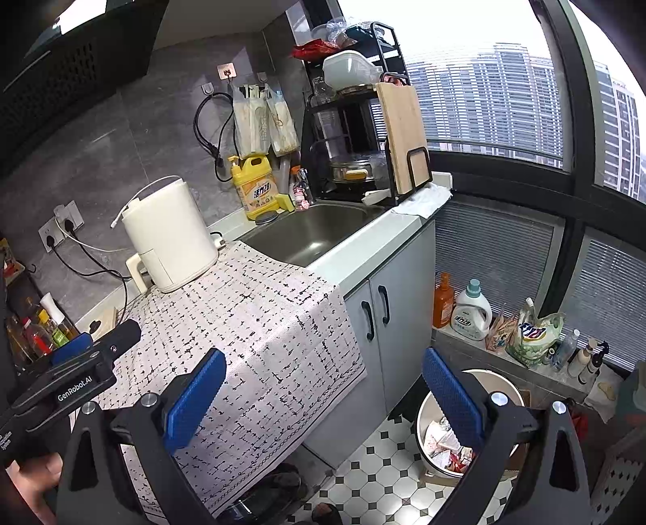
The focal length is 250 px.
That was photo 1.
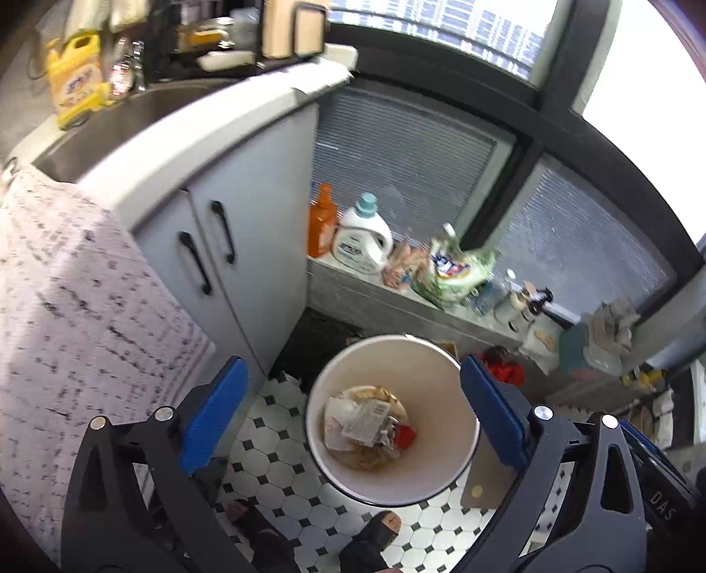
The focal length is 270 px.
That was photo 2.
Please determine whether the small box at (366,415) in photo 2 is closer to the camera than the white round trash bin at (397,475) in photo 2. No.
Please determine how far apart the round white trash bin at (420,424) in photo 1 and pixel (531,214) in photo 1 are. About 26.2 inches.
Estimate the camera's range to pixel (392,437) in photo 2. About 19.1 inches.
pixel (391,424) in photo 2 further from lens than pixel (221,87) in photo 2 Yes.
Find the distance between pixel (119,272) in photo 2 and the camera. About 6.9 inches.
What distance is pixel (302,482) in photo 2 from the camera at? About 29.9 inches.
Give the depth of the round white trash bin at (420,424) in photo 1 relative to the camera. About 16.0 inches.
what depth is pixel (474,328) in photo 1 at About 31.6 inches.
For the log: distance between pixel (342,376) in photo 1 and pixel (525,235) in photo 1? About 27.6 inches.
